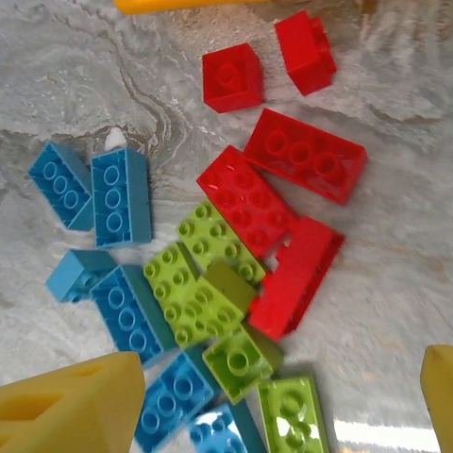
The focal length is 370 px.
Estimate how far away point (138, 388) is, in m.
0.092
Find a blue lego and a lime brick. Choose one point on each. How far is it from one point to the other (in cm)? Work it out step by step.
Blue lego: pixel (120, 181), depth: about 24.6 cm
Lime brick: pixel (243, 358), depth: about 21.1 cm
Difference in the image plane: about 13.6 cm
Depth difference = 24.6 - 21.1 = 3.5 cm
Total distance = sqrt(difference in the image plane^2 + depth difference^2) = sqrt(13.6^2 + 3.5^2) = 14.0 cm
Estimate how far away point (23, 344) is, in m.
0.293
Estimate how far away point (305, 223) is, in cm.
18.7
